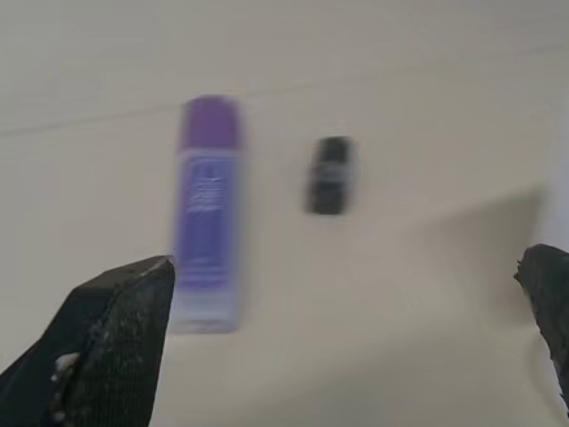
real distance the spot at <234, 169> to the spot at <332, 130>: 0.055m
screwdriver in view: no
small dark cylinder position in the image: <332, 173>
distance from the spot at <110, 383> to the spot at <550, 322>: 0.073m
